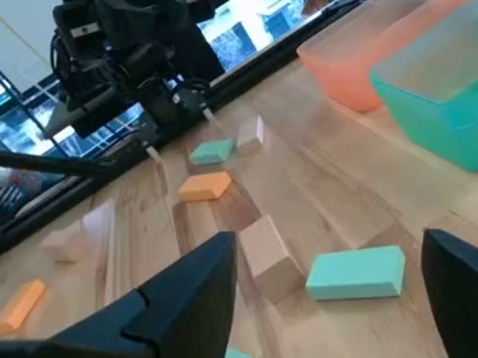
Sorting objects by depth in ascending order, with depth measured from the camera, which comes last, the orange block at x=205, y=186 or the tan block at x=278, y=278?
the orange block
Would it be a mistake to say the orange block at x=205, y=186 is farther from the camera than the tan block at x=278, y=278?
no
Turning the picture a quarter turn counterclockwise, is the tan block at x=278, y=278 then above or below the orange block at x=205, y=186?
above
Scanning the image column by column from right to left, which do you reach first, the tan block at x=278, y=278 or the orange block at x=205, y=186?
the tan block
